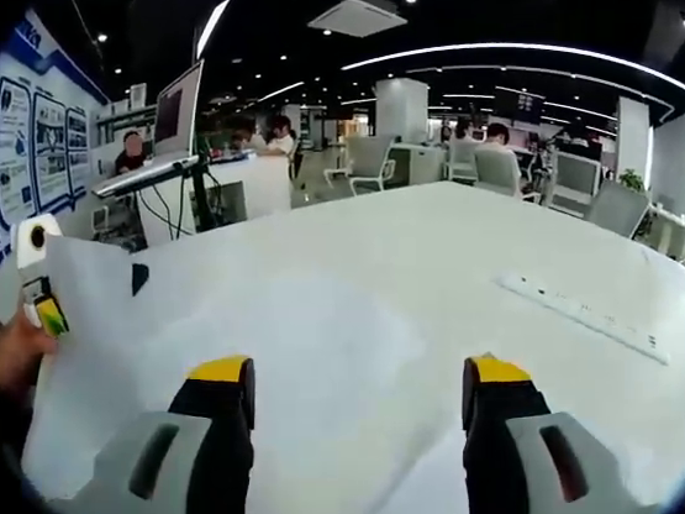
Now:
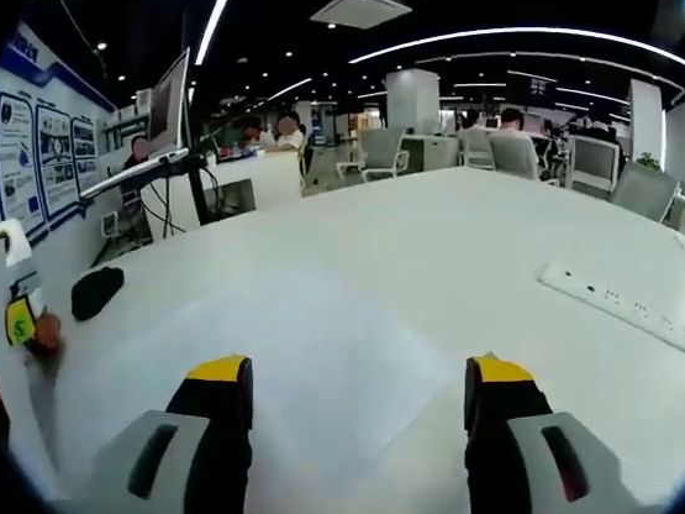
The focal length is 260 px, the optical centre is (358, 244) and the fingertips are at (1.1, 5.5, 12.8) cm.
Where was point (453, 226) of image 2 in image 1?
[436, 238]
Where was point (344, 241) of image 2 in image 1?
[346, 247]
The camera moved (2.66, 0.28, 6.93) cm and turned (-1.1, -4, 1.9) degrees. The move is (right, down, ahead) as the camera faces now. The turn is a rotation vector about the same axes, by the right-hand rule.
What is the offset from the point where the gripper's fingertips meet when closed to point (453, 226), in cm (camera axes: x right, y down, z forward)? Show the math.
In image 1: (436, 238)
Lens distortion: small
Without the rotation = (436, 238) rotated by (1.1, 4, -1.9) degrees = (456, 230)
Disparity in y = 230 - 226 = 4 px, too small to triangulate
Depth ~ 34.7 cm
Right of the camera ~ 13.3 cm
Down from the camera ~ -2.4 cm
Offset = (right, down, depth) - fingertips = (13.3, -2.4, 34.7) - (1.1, 5.5, 12.8) = (12.2, -7.9, 21.9) cm
Between the fingers? no
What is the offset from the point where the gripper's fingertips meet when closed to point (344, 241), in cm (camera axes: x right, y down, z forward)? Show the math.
In image 1: (346, 247)
Lens distortion: small
Without the rotation = (346, 247) rotated by (1.1, 4, -1.9) degrees = (364, 242)
Disparity in x = 364 - 344 = 20 px
Pixels from centre = 364 - 358 = 6 px
Depth = (focal length * move right - pixels from centre * move ahead) / disparity = (260 * 2.66 - 6 * 6.93) / 20 = (691.6 - 41.58) / 20 = 650.02 / 20 = 32.5 cm
Right of the camera = (x - centre x) * depth / focal length = (344 - 358) * 32.5 / 260 = -1.8 cm
Down from the camera = (y - centre y) * depth / focal length = (241 - 244) * 32.5 / 260 = -0.4 cm
Offset = (right, down, depth) - fingertips = (-1.8, -0.4, 32.5) - (1.1, 5.5, 12.8) = (-2.9, -5.9, 19.7) cm
Between the fingers? no
